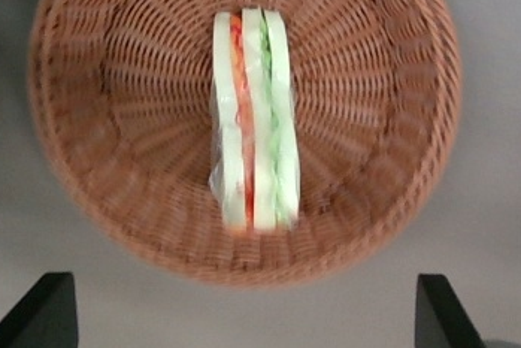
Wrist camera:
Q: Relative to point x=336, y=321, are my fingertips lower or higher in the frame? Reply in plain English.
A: In the frame, the fingertips appear higher than point x=336, y=321.
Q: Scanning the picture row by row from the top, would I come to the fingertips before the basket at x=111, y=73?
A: No.
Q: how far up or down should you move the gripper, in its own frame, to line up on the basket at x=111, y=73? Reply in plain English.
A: The up/down move of the end effector in its own frame that lines it up with the basket is 2.2 cm up.
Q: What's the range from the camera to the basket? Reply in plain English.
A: The basket lies at roughly 43.9 cm from the camera.
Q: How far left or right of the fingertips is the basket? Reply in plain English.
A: The TCP must translate sideways to align with the basket, by 12.5 cm left.
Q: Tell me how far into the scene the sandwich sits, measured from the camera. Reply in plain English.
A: The sandwich is at a depth of 36.5 cm.
